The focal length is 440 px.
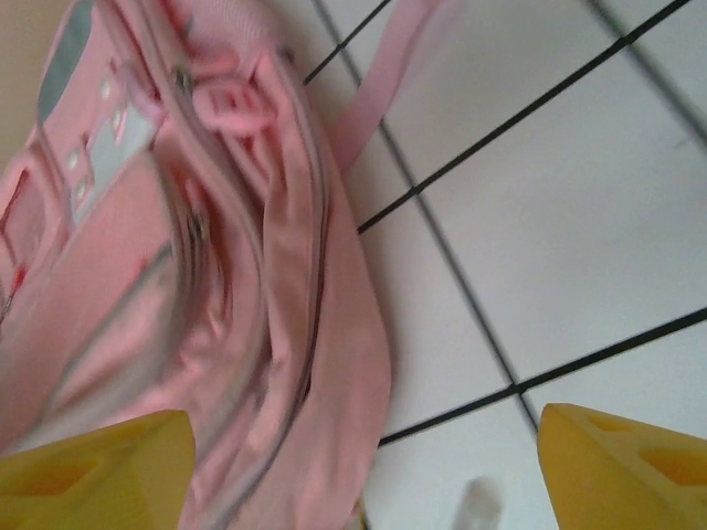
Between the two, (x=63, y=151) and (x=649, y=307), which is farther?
(x=63, y=151)

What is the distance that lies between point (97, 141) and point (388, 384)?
0.247 metres

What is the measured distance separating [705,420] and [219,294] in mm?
198

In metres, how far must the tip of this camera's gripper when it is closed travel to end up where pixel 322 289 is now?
0.106

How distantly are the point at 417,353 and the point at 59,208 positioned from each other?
0.280 m

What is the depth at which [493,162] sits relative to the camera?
190 millimetres

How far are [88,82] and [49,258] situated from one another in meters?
0.128

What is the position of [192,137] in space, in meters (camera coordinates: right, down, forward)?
(-0.082, -0.068, 0.223)

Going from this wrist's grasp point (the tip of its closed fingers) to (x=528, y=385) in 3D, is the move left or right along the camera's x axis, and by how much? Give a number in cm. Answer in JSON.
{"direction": "right", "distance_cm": 6.9}

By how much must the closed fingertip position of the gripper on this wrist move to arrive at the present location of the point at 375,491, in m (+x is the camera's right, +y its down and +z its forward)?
(0.009, 0.074, 0.119)

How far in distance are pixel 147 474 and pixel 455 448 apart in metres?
0.147

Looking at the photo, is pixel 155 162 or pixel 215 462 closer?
pixel 215 462

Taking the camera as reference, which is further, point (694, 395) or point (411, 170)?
point (411, 170)

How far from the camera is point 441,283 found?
200 millimetres

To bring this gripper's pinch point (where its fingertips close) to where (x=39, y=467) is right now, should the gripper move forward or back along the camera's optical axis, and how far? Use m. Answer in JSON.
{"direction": "back", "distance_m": 0.023}

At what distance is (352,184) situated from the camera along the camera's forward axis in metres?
0.233

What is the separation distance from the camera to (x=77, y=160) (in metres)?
0.304

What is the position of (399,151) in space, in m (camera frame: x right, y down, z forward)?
(0.023, -0.059, 0.218)

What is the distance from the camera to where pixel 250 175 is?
0.214m

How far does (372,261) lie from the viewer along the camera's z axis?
223 millimetres

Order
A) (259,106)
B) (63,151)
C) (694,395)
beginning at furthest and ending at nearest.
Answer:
(63,151)
(259,106)
(694,395)

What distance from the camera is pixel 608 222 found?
163mm

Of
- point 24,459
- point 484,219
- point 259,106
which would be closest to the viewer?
point 24,459

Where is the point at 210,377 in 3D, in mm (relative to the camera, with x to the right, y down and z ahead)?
(-67, 50, 203)

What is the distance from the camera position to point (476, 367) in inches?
7.42

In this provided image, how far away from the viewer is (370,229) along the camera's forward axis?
0.737 ft

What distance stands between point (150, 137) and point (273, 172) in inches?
3.57
